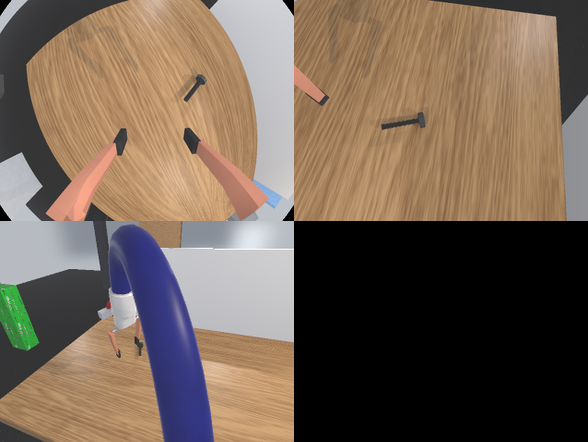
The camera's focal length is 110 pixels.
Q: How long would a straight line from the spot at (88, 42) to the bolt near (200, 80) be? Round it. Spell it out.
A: Thirty-one centimetres
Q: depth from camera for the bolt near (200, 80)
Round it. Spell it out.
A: Twenty-four centimetres
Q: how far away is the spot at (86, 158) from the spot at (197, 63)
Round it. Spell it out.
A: Thirty-nine centimetres
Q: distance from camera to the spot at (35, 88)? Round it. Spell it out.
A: Twenty centimetres
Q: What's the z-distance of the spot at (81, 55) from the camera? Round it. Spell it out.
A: Twenty-two centimetres
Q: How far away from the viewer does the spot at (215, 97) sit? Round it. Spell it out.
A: Twenty-seven centimetres
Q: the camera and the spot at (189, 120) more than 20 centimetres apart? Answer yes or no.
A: Yes
